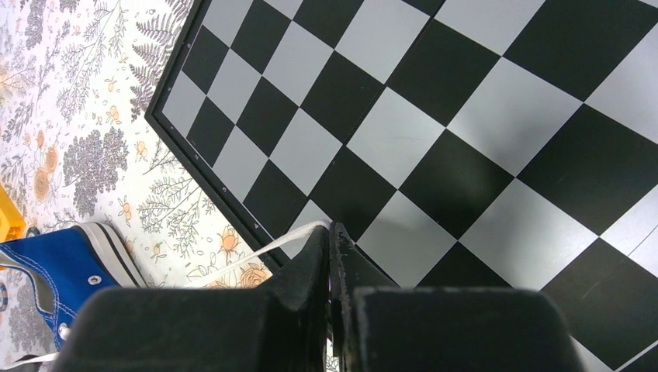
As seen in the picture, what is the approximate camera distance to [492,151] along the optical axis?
0.458ft

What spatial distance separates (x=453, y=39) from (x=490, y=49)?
1.6 cm

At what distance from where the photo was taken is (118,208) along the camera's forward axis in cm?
32.0

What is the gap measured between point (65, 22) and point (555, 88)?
1.562ft

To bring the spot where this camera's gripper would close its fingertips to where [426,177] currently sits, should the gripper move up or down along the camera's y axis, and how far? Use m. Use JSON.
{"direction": "up", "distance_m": 0.024}

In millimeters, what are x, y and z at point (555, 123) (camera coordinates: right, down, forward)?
(86, -26, 128)

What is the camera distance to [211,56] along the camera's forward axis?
22.3 centimetres

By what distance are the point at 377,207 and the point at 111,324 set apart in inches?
5.55

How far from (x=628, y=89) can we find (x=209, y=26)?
8.96 inches

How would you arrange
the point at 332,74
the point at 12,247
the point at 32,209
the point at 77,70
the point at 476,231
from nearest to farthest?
the point at 476,231
the point at 332,74
the point at 12,247
the point at 77,70
the point at 32,209

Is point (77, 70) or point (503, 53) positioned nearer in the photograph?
point (503, 53)

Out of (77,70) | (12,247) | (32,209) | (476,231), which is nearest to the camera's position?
(476,231)

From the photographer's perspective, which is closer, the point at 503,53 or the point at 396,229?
the point at 503,53

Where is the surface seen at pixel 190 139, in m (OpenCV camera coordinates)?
(-0.099, -0.036, 0.235)

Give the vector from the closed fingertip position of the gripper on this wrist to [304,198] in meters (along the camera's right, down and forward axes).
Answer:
(-0.015, -0.013, 0.038)

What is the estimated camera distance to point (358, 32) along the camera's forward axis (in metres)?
0.169

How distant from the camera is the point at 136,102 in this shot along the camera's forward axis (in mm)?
304

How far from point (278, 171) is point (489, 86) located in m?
0.117

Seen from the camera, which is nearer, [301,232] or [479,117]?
[479,117]

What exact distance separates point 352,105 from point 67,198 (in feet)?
1.216

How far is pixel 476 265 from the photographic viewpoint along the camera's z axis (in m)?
0.144

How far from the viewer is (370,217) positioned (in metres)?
0.168

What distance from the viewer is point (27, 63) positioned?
0.421 m

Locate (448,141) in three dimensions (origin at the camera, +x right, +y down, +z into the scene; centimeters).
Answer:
(5.1, -2.1, 14.9)

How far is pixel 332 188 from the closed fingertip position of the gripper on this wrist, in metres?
0.034

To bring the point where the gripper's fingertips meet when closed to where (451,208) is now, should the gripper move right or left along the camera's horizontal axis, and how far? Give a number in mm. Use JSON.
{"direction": "right", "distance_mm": 54}

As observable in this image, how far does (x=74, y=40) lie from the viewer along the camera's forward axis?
0.359 m
